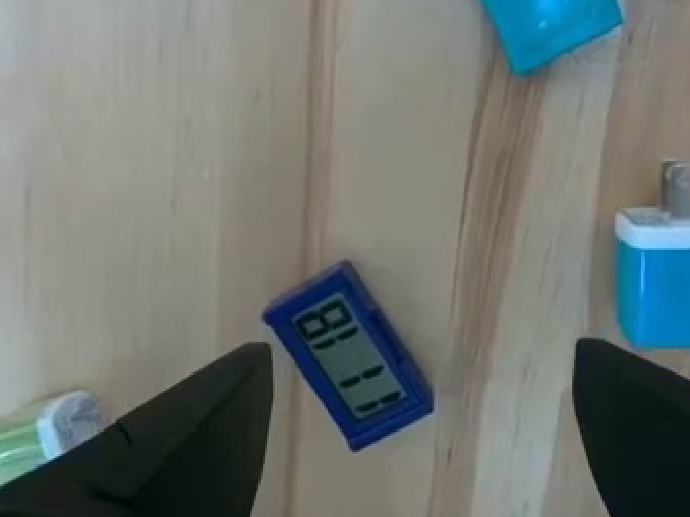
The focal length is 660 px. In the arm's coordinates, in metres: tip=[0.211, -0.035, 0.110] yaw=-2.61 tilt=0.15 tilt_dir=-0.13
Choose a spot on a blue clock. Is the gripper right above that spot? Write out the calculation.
Blue clock: at (345, 357)
Going straight down, the gripper lands at: (440, 215)
Gap right in the picture ≈ -0.032 m
Gap up in the picture ≈ -0.049 m
Picture right, in the arm's axes = (cos(yaw), sin(yaw)) = (cos(-2.61), sin(-2.61)) = (-0.862, -0.507)
Picture up, in the arm's axes = (-sin(yaw), cos(yaw)) = (0.507, -0.862)
Move = gap right × picture right + gap up × picture up = -0.032 × (-0.862, -0.507) + (-0.049) × (0.507, -0.862) = (0.003, 0.058) m
New position = tip + move = (0.211, -0.035) + (0.003, 0.058) = (0.214, 0.023) m
Distance to move = √(0.003² + 0.058²) = 0.058 m
Lined up (within 0.02 m)? 0.058 ≥ 0.02, so no
